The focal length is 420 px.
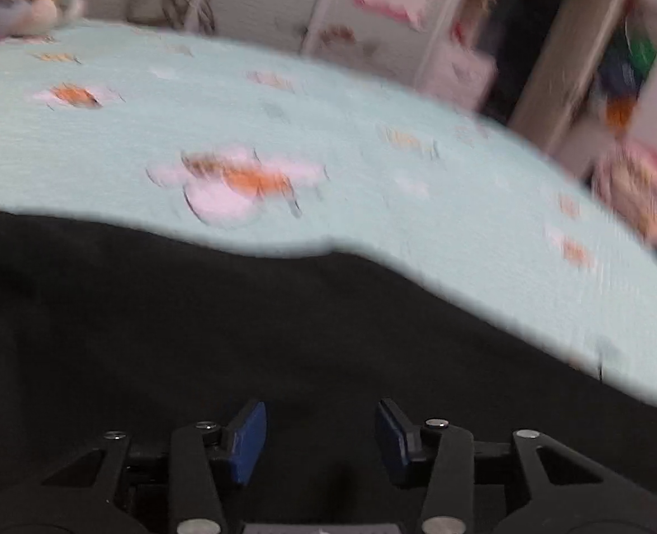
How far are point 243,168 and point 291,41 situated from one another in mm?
2078

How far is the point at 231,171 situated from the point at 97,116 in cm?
20.7

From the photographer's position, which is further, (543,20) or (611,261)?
(543,20)

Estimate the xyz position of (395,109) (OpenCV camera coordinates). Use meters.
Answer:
(0.172, -0.406, 1.012)

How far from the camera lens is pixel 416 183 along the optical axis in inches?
21.93

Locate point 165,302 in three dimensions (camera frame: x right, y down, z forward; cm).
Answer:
(-8.2, 1.7, 19.8)

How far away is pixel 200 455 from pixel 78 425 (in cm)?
8.3

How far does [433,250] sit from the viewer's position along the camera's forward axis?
395mm

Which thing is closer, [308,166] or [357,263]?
[357,263]

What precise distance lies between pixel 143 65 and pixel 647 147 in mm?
2679

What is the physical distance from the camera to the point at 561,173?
4.257 feet

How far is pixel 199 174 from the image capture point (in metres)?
0.370

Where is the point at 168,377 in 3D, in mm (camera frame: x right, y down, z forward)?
(-70, 47, 168)

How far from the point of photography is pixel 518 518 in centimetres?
5.7

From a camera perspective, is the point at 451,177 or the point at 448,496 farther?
the point at 451,177

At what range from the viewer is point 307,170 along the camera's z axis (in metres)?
0.456

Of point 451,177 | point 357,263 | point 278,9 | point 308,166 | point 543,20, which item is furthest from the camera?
point 543,20

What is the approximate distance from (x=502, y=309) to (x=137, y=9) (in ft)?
8.107

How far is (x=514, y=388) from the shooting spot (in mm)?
247

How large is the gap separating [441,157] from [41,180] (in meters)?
0.656

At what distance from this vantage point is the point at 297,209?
369 millimetres

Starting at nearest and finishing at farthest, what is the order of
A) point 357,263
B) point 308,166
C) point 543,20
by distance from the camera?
point 357,263
point 308,166
point 543,20

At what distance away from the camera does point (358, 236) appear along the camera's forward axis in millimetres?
365
